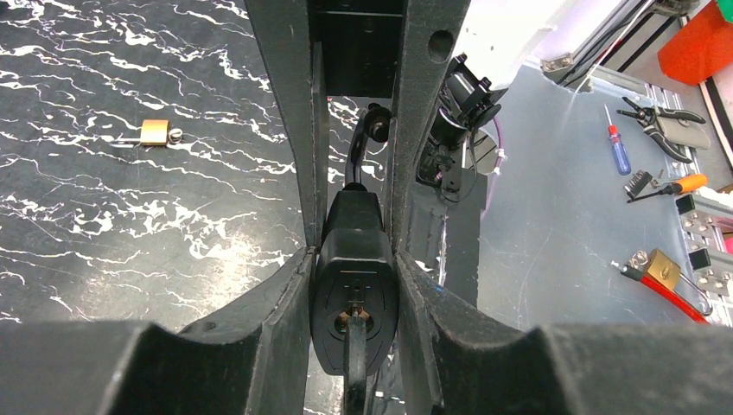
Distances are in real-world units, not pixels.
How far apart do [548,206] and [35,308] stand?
68.6cm

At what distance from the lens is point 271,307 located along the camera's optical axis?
0.282 ft

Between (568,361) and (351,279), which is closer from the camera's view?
(568,361)

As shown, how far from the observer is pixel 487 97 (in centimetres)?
48.1

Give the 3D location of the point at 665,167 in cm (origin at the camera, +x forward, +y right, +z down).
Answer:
(71.3, 59.0, -8.5)

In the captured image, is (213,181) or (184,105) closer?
(213,181)

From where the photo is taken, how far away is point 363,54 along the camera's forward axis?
6.13 inches

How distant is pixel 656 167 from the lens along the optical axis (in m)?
0.707

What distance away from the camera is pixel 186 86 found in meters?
0.543

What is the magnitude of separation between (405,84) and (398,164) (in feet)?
0.090

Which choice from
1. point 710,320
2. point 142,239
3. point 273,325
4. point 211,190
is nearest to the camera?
point 273,325

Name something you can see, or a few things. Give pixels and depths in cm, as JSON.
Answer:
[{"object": "small brass padlock", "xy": [156, 131], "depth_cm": 49.0}, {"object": "key", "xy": [354, 350], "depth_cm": 11.0}, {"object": "black padlock", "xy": [354, 260], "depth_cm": 11.5}]

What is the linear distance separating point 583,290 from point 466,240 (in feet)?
0.628

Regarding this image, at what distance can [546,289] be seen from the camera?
20.99 inches

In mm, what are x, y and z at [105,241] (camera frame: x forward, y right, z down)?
(425, -293, 35)

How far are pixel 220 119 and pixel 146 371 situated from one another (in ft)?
1.788

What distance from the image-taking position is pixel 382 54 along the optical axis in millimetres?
156

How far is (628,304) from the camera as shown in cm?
55.4
